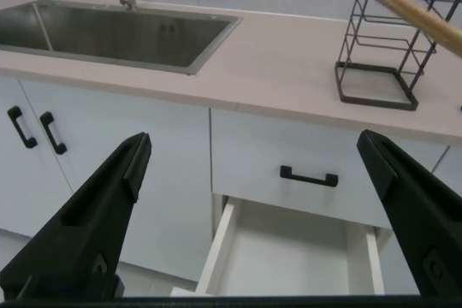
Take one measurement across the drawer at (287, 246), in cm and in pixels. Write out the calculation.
Real size ~ 33.2 cm
Edges: (211, 246), (376, 246)
Size in the image = 376 - 211 = 165 px
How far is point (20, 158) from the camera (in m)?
0.694
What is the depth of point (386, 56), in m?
0.640
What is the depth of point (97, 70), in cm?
50.9
